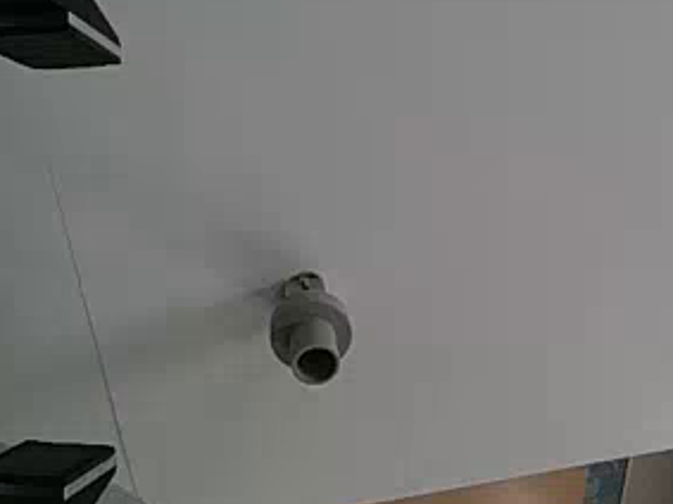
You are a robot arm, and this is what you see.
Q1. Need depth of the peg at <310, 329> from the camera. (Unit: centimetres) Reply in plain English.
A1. The distance between the lens and the peg at <310, 329> is 39.6 cm.

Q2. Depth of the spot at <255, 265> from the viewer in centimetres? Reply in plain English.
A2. The image puts the spot at <255, 265> at a depth of 47.3 cm.

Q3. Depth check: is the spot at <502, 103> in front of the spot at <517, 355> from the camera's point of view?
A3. Yes

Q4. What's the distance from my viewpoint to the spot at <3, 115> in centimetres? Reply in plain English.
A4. The depth of the spot at <3, 115> is 39.8 cm.

